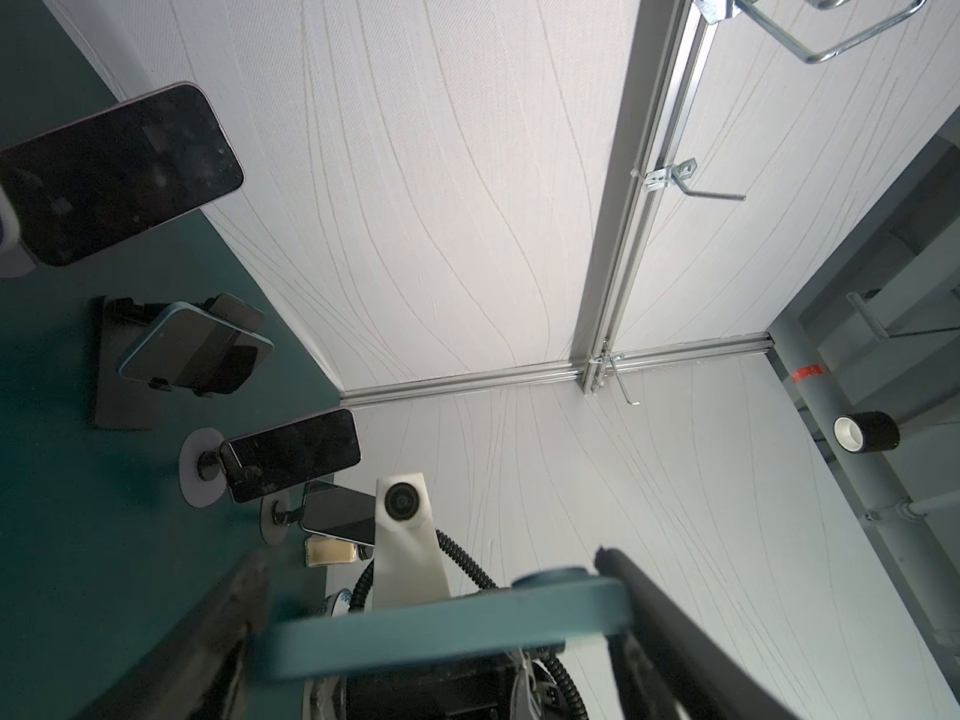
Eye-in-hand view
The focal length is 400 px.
With the gripper camera fixed, should the matte black hinged phone stand @ 123,398 be shifted right or left to centre it horizontally?
1. right
2. left
1
To place the dark phone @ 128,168 at the matte black hinged phone stand @ 123,398, would a person move it down or up in the picture?
1. down
2. up
1
Does the gripper move toward the dark phone when it travels right?
1. Yes
2. No
2
